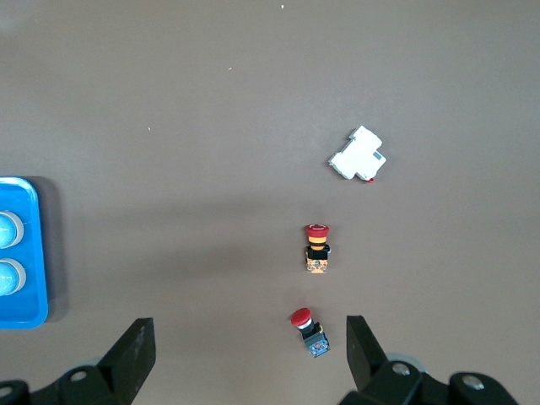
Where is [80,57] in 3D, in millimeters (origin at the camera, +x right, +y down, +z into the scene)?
(-316, -241, 534)

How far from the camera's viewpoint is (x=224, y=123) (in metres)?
0.543

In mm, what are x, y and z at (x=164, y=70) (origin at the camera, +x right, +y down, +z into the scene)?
(-176, -219, 534)

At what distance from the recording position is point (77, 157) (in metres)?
0.555

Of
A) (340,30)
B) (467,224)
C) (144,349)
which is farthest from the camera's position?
(467,224)

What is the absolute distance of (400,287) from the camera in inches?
22.47

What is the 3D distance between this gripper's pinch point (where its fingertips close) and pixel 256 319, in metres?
0.446

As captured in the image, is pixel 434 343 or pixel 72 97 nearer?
pixel 72 97

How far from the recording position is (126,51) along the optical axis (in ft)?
1.743

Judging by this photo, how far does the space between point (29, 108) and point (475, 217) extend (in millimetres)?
779

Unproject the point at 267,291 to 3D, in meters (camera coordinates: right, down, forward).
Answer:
(-0.009, 0.155, 0.577)

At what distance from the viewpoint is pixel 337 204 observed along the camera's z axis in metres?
0.555

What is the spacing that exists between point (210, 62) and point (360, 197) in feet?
1.093

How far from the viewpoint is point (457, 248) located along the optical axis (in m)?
0.560

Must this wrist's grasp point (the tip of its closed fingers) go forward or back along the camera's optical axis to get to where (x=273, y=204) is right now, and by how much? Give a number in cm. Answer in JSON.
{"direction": "forward", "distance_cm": 39.4}

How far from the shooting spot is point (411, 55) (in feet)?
1.715

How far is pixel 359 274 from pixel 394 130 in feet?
0.827

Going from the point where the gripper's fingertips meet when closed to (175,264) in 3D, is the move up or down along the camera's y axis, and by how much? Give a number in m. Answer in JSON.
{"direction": "down", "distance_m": 0.047}

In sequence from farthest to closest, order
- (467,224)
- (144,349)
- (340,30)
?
(467,224) > (340,30) > (144,349)

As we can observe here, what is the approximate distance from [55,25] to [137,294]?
1.547 ft

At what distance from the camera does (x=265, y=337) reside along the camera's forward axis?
1.930ft

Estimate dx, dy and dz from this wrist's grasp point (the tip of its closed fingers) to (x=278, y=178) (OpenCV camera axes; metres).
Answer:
(0.022, -0.103, 0.388)

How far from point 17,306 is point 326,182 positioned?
23.43 inches

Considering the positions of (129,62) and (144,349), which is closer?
(144,349)

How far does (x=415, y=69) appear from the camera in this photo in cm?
52.5

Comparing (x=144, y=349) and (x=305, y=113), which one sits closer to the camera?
(x=144, y=349)

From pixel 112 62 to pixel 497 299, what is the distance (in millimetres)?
773
